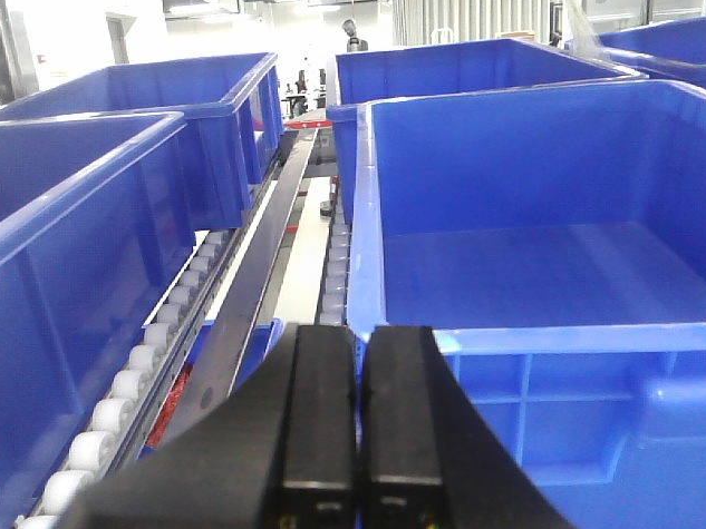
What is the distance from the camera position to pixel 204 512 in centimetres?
6.3

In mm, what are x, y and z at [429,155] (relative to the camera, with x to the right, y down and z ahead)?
(84, -119, 598)

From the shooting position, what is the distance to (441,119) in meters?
0.58

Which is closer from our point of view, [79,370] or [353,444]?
[353,444]

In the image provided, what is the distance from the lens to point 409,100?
57.6cm

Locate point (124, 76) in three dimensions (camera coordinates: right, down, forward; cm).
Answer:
(-42.4, -35.0, 100.3)

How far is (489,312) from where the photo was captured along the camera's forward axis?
0.50 meters

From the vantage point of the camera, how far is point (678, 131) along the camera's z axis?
0.53 metres

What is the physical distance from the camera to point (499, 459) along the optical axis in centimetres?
8.1

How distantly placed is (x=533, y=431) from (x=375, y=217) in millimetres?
143

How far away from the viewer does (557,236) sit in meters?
0.61

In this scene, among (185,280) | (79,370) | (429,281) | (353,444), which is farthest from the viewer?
(185,280)

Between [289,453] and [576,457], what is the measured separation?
196 mm

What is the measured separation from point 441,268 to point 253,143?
0.37 metres

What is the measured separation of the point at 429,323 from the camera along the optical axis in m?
0.49

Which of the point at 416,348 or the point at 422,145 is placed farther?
the point at 422,145

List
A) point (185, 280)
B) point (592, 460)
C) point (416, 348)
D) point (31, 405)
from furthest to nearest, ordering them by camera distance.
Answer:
point (185, 280) > point (31, 405) > point (592, 460) > point (416, 348)

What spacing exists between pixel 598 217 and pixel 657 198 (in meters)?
0.06

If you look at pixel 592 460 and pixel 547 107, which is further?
pixel 547 107

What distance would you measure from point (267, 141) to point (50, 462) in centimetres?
65.0

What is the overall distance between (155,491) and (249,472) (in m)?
0.01

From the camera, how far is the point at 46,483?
385mm

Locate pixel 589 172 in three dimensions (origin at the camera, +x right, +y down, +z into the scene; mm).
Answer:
(257, -101, 604)
